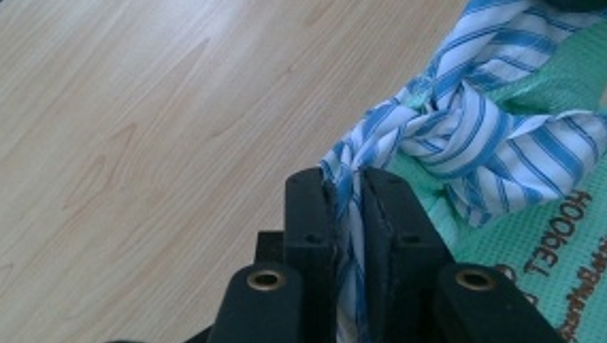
**The surface at (218,150) or the surface at (326,211), which one's closer?**
the surface at (326,211)

**Looking at this photo, what's the depth of the surface at (316,320) in cm?**
7.7 cm

**Range to the surface at (582,28) in cm?**
11.4 cm

**How far into the scene is the surface at (79,260), counting from the camera in cm?**
23.2 cm

